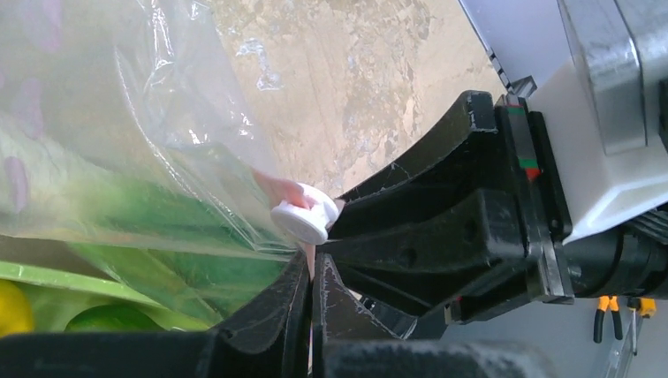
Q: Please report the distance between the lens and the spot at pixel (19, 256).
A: 10.7 inches or so.
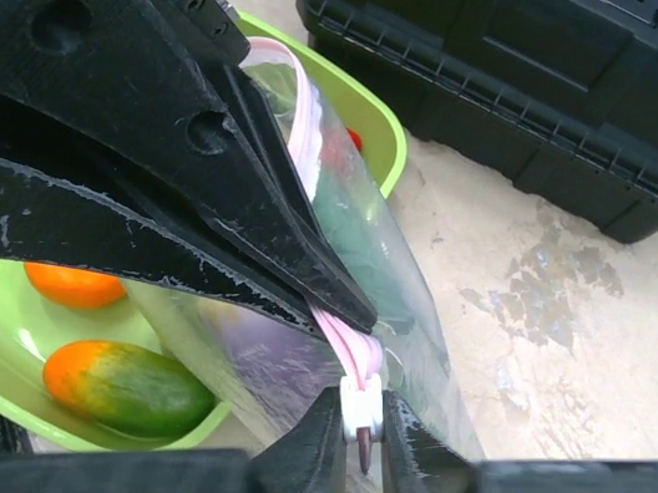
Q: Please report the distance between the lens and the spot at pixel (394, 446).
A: 3.8 inches or so.
